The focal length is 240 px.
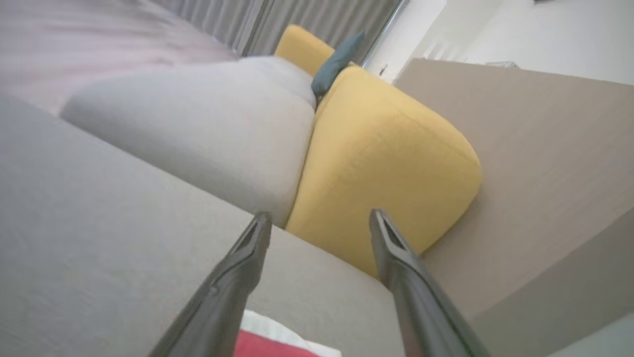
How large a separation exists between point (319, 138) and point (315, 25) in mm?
2958

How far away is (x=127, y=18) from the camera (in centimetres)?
202.9

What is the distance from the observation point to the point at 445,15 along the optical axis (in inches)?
55.32

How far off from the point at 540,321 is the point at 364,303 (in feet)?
1.046

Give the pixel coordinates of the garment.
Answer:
(268,345)

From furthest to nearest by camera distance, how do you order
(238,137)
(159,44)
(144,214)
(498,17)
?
1. (159,44)
2. (498,17)
3. (238,137)
4. (144,214)

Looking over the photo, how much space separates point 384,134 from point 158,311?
43.5 centimetres

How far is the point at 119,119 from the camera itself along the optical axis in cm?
51.6

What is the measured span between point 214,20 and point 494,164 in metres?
3.789

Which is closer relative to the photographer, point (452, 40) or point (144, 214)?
point (144, 214)

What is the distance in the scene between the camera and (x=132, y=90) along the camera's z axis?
57.6 cm

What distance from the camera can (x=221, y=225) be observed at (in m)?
0.385

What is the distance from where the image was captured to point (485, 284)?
0.439 metres

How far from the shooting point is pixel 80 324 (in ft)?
0.669

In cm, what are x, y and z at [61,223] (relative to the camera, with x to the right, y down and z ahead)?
(-27.9, 2.7, 25.5)

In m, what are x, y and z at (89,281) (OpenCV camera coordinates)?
(-0.223, 0.082, 0.230)

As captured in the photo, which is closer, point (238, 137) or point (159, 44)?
point (238, 137)

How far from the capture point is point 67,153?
0.331 meters
